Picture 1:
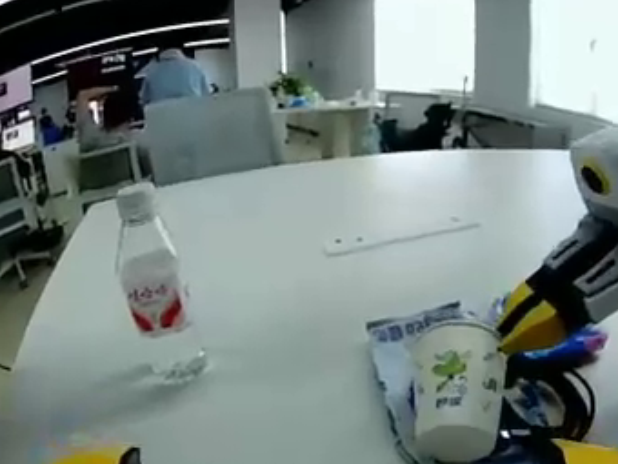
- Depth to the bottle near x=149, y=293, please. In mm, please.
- approx. 278 millimeters
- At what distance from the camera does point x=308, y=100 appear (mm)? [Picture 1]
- approx. 3514 millimeters
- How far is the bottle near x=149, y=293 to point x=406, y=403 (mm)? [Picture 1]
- approx. 218 millimeters
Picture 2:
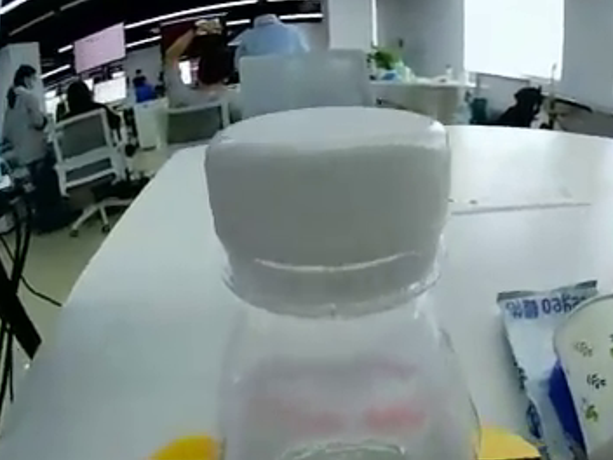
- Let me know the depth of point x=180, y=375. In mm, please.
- approx. 236 millimeters
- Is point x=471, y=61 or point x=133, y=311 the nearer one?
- point x=133, y=311
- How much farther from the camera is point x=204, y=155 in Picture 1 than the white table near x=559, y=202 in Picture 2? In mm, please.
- 799 millimeters
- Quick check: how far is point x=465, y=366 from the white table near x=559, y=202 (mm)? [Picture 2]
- approx. 391 millimeters
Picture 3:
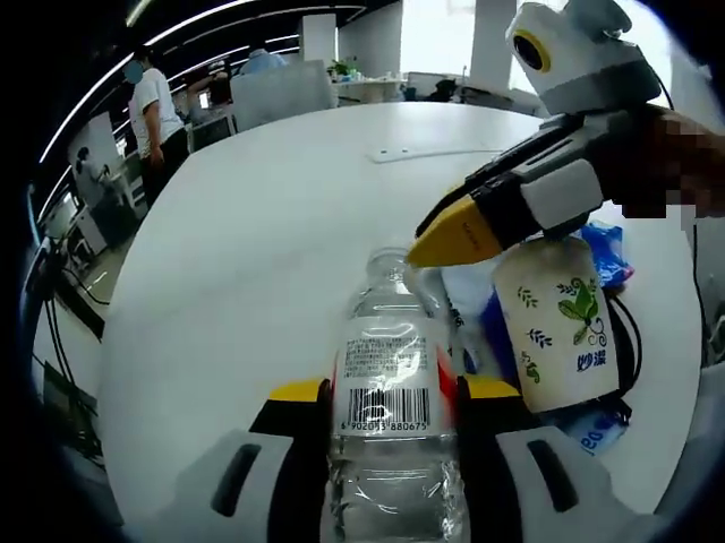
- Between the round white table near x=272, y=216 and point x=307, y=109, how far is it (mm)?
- approx. 943 millimeters
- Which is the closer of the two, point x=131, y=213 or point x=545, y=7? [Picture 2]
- point x=131, y=213
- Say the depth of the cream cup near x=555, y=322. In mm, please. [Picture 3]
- approx. 84 millimeters
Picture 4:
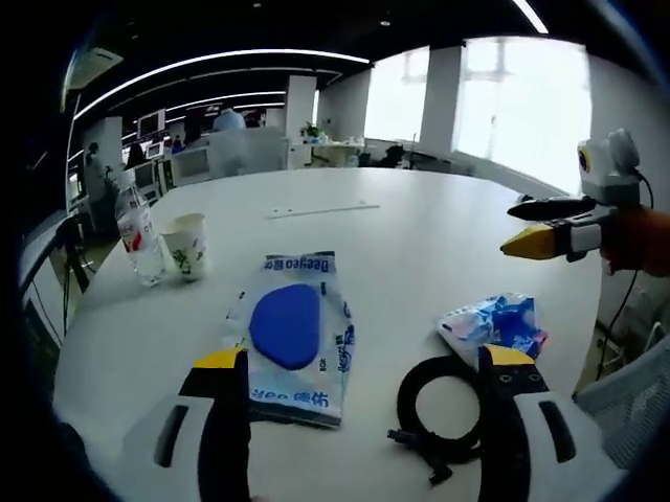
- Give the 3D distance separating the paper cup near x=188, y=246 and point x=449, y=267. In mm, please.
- approx. 395 millimeters
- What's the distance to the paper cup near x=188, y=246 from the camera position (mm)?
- approx. 232 millimeters
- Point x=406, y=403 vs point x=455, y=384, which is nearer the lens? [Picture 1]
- point x=455, y=384
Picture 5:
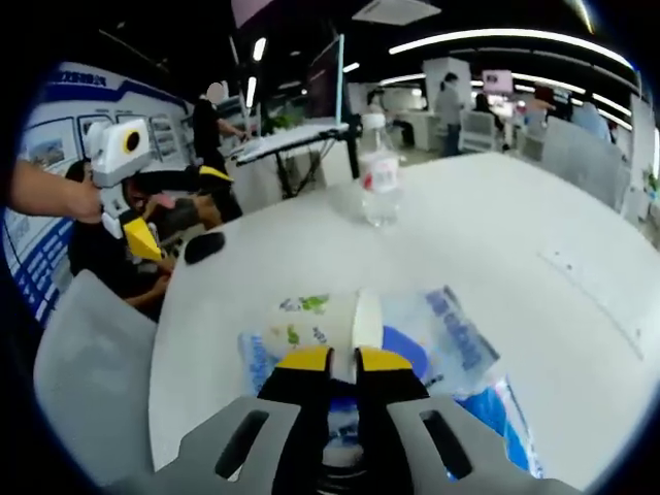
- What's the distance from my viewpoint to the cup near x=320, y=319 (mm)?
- approx. 137 millimeters
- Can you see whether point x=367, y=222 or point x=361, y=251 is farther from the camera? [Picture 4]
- point x=367, y=222
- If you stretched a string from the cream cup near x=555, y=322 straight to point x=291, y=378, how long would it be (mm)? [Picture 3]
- approx. 147 millimeters
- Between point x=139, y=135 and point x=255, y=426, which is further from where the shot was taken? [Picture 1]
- point x=139, y=135
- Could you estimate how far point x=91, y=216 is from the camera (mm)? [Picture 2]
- approx. 2776 millimeters
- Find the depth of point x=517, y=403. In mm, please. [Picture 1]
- approx. 261 millimeters
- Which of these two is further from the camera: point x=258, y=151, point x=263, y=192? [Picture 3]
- point x=258, y=151
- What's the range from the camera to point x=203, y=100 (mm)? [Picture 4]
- approx. 3672 millimeters
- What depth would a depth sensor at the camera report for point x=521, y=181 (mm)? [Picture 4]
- approx. 1700 millimeters
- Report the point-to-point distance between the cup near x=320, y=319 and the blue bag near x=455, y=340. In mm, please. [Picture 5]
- approx. 121 millimeters
